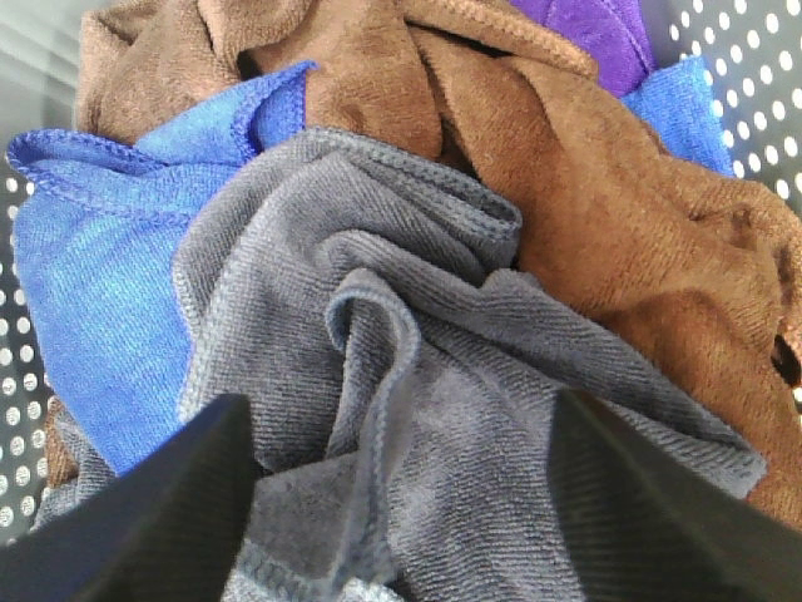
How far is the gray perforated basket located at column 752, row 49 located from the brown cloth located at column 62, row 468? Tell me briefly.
Approximately 10.0 inches.
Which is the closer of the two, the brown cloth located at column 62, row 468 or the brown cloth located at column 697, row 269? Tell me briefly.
the brown cloth located at column 697, row 269
